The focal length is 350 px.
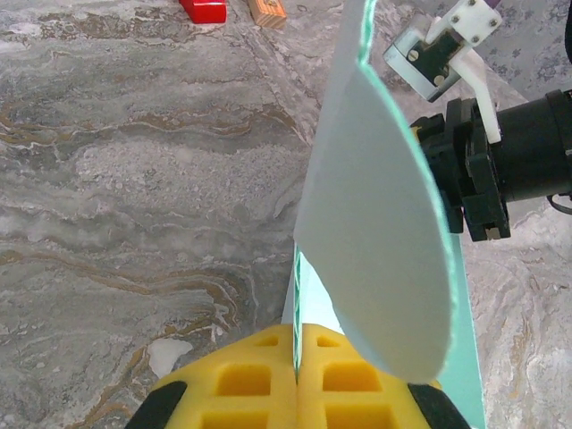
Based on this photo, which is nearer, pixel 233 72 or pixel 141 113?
pixel 141 113

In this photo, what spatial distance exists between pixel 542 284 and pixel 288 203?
0.864 ft

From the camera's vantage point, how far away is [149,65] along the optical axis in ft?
0.863

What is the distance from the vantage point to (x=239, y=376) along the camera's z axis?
0.071 metres

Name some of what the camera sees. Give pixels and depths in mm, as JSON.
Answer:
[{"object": "paper box", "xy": [375, 223], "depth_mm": 50}]

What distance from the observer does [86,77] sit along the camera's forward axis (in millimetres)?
236

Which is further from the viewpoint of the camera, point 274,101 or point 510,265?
point 510,265

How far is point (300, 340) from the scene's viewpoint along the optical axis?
0.077m

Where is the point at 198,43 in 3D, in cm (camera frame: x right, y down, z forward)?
(-7.8, -14.6, 29.6)

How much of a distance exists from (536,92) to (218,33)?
525 millimetres

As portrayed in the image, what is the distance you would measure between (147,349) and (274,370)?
0.134 m

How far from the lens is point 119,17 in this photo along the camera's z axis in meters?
0.273

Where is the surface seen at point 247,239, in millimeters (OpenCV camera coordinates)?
(-28, 16, 228)

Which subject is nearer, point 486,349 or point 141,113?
point 141,113

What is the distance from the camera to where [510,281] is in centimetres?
31.3

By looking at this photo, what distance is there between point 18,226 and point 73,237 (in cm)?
2.6

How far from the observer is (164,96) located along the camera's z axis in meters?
0.255

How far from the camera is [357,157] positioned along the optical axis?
0.050 m
